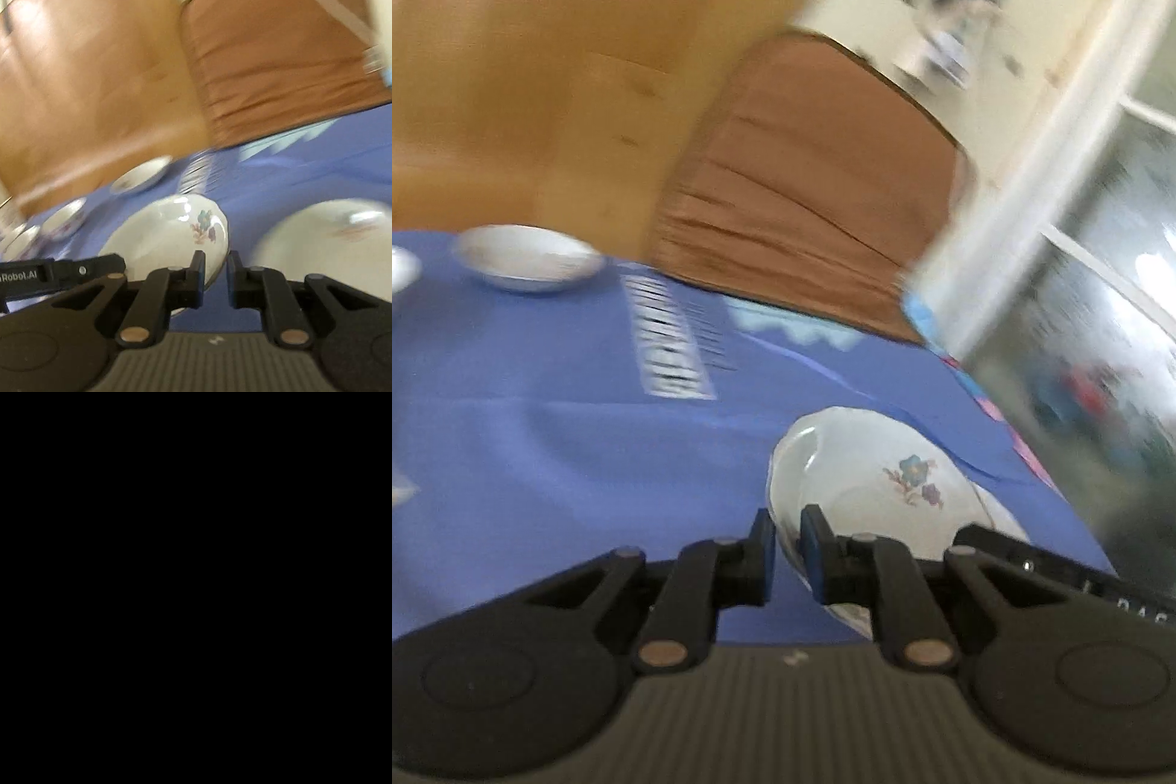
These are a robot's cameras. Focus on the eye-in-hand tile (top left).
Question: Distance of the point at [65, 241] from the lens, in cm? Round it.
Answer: It's roughly 41 centimeters from the lens.

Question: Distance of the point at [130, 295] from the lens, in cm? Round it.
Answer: It's roughly 8 centimeters from the lens.

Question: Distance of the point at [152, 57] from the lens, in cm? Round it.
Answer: It's roughly 48 centimeters from the lens.

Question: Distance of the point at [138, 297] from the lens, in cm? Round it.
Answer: It's roughly 7 centimeters from the lens.

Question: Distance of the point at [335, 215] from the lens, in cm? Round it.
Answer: It's roughly 18 centimeters from the lens.

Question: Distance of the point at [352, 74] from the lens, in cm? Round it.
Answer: It's roughly 42 centimeters from the lens.

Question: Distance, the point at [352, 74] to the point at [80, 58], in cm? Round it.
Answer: The distance is about 56 centimeters.

